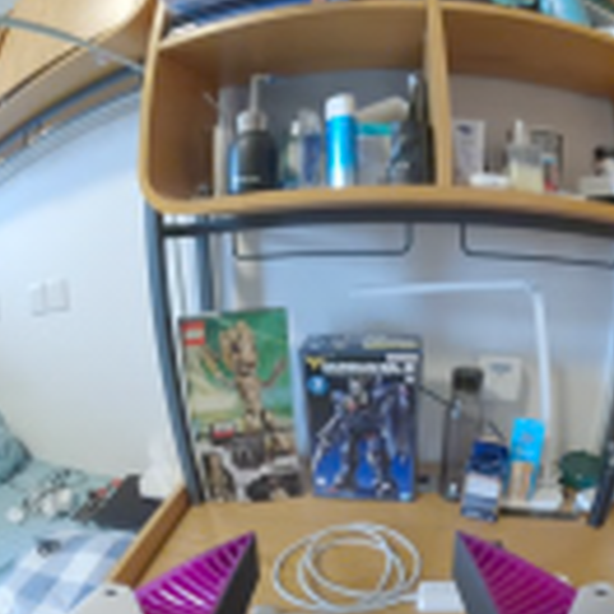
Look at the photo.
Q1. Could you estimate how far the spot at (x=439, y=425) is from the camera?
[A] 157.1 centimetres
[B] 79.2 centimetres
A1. [B] 79.2 centimetres

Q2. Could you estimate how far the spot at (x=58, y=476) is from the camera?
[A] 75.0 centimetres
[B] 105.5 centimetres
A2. [B] 105.5 centimetres

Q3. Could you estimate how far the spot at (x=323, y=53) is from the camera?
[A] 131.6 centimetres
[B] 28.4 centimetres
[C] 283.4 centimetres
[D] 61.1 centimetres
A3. [D] 61.1 centimetres

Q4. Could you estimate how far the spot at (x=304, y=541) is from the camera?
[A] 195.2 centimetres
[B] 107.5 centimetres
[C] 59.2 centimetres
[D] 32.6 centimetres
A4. [C] 59.2 centimetres

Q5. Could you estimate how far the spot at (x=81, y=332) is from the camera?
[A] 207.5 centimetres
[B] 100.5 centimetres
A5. [B] 100.5 centimetres

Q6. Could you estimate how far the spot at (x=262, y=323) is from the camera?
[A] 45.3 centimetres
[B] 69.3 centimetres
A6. [B] 69.3 centimetres

